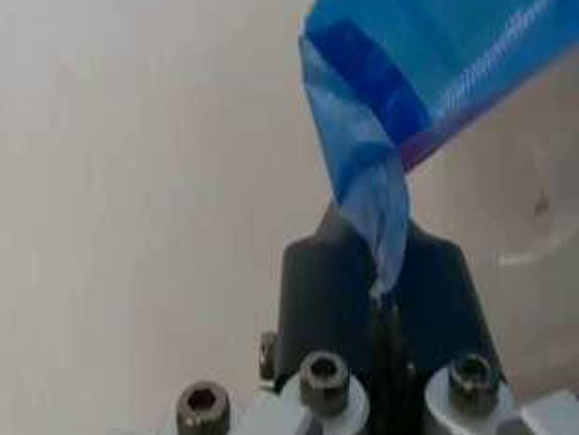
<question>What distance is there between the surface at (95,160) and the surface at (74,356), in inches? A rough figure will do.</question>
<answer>5 inches</answer>
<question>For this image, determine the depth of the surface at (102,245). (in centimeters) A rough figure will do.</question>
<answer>About 42 centimeters from the camera.</answer>
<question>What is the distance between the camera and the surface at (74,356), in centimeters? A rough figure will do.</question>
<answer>Roughly 45 centimeters from the viewpoint.</answer>
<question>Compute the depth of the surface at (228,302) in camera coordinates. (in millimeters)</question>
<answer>Roughly 446 millimeters.</answer>
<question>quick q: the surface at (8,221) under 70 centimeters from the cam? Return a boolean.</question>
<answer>True</answer>
